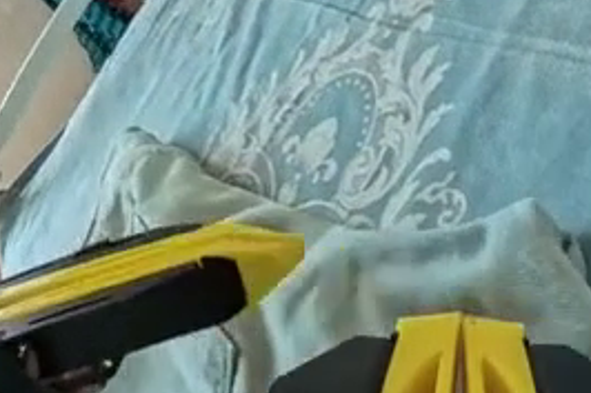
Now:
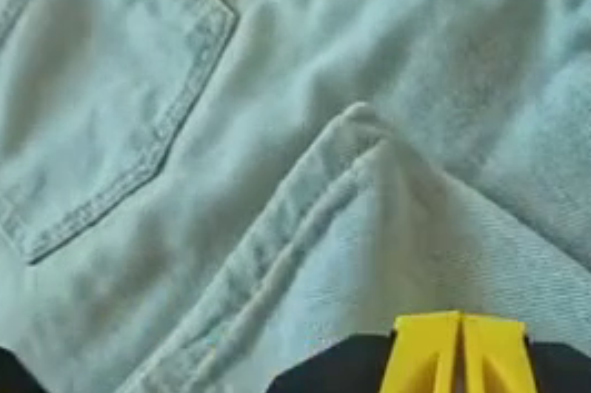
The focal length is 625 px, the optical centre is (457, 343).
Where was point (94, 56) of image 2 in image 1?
[154, 369]
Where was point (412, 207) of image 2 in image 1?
out of view
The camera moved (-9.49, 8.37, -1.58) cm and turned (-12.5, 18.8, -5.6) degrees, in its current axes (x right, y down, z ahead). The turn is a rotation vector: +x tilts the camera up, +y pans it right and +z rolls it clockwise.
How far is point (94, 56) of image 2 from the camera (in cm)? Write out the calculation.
In image 1: (154, 369)
Lens distortion: too large to triangulate
Depth ≈ 29.3 cm
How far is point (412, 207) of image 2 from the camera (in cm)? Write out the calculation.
In image 1: out of view, so can't triangulate
Depth ≈ 21.1 cm
